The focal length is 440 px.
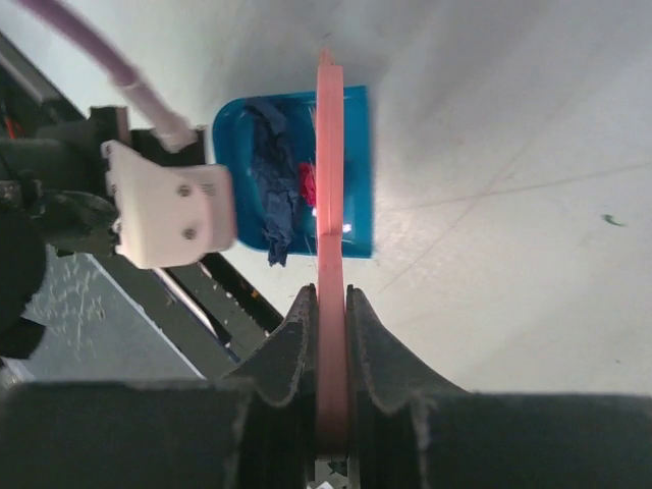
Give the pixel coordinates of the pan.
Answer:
(249, 122)

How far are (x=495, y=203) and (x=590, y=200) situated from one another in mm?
55

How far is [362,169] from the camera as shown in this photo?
0.322 m

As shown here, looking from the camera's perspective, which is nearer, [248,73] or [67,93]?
[248,73]

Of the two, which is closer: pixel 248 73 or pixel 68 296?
pixel 248 73

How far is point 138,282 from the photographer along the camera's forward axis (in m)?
0.492

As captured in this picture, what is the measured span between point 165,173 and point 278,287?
22.1 cm

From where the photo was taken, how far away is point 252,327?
0.435 meters

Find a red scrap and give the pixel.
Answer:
(307, 183)

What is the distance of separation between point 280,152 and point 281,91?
49mm

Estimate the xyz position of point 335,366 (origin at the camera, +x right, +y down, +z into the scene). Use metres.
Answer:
(0.002, 0.027, 0.098)

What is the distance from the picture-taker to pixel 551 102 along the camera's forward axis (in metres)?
0.253

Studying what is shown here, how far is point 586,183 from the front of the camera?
0.848ft

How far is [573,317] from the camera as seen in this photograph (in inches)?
11.37

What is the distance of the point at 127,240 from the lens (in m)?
0.209

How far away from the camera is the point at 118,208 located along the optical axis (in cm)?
20.8

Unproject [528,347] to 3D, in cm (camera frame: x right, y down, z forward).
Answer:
(14.6, 7.5, 31.1)

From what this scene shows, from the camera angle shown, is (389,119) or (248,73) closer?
(389,119)

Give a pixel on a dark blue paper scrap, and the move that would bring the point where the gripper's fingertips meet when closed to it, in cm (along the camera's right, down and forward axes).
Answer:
(278, 183), offset (-3.8, -6.2, 18.1)

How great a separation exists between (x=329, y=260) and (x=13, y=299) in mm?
114
